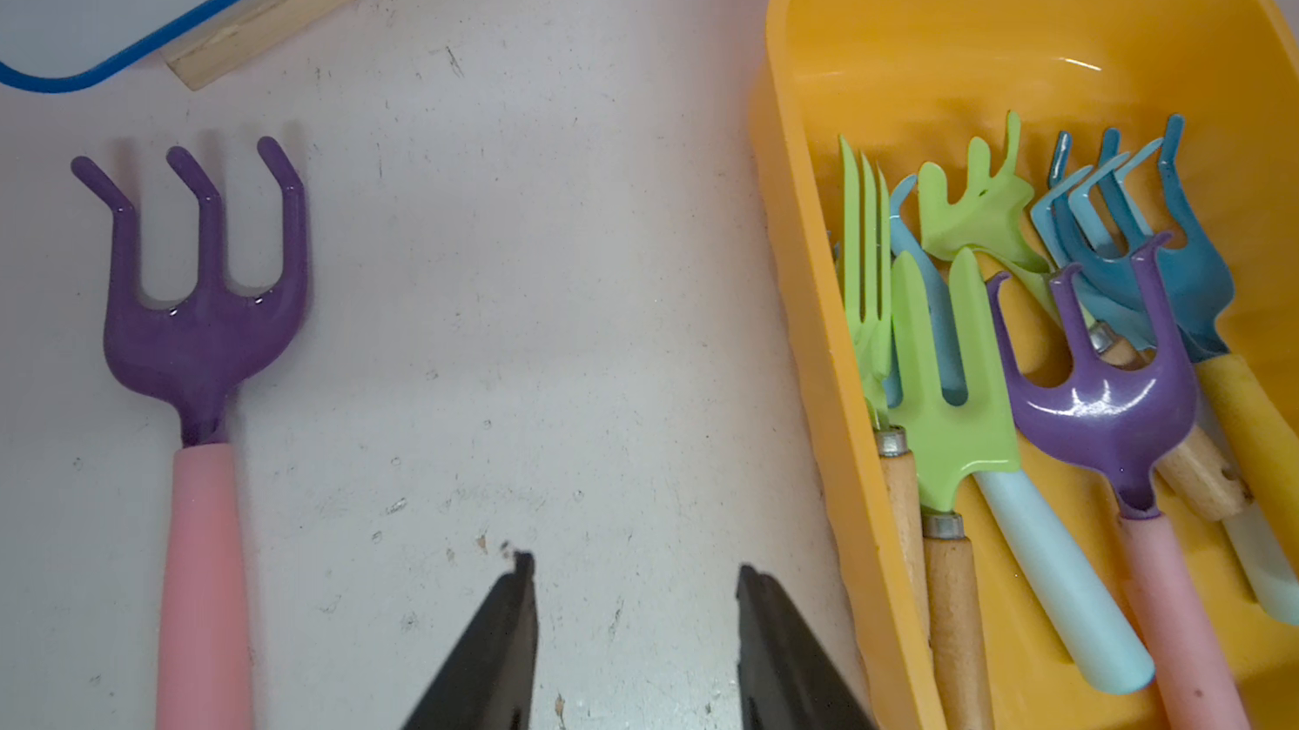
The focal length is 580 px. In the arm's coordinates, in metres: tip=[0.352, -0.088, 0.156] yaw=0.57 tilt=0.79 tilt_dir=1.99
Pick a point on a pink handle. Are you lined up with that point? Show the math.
Pink handle: pixel (203, 723)
Spot straight below the gripper: (576, 532)
Error right in the image ~ -0.117 m
Error up in the image ~ -0.050 m
Image right, in the arm's axes = (cos(yaw), sin(yaw)) = (cos(0.57), sin(0.57)) = (0.842, 0.540)
Image up, in the arm's axes = (-sin(yaw), cos(yaw)) = (-0.540, 0.842)
Move = error right * image right + error up * image up = -0.117 * (0.842, 0.540) + (-0.050) * (-0.540, 0.842) = (-0.072, -0.105) m
Target = tip + move = (0.352, -0.088) + (-0.072, -0.105) = (0.280, -0.193) m
Length of the move = sqrt((-0.072)**2 + (-0.105)**2) = 0.127 m
Lined up (within 0.02 m)? 0.127 >= 0.02, so no
